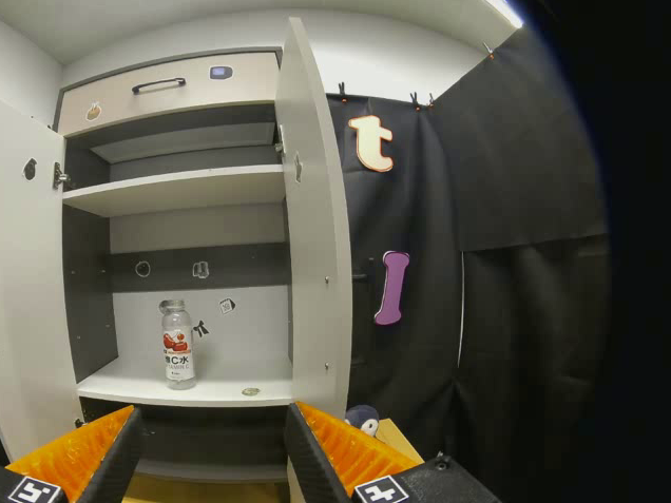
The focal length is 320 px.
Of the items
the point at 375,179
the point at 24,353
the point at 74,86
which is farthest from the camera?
the point at 375,179

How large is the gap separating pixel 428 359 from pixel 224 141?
1.064 metres

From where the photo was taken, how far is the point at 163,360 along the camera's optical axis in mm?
663

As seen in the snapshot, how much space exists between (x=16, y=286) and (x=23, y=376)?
0.179 m

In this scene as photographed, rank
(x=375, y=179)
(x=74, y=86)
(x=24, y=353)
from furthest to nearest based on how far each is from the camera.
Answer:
(x=375, y=179) → (x=74, y=86) → (x=24, y=353)

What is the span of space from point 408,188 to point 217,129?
0.742 m

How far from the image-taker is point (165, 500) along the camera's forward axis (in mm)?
419

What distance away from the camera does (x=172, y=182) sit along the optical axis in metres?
0.501

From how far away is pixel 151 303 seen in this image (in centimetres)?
68.2

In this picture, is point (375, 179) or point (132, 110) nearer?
point (132, 110)

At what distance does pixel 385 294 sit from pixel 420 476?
40.85 inches

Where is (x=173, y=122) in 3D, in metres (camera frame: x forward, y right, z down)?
(0.554, -0.298, -0.322)

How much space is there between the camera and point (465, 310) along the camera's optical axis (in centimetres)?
116.0

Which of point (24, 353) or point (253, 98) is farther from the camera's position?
point (253, 98)

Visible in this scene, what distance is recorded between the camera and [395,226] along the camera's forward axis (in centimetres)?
112.3

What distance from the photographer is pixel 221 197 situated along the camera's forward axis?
647 mm

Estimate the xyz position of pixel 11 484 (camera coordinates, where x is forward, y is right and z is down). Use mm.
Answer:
(24, -77, 71)

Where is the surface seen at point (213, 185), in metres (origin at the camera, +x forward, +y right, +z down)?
(0.549, -0.214, -0.144)

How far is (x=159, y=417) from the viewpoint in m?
0.660

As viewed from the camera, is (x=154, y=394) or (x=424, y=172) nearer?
(x=154, y=394)

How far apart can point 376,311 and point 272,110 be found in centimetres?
78.8

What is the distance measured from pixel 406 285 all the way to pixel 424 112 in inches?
33.80

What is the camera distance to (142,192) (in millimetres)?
516
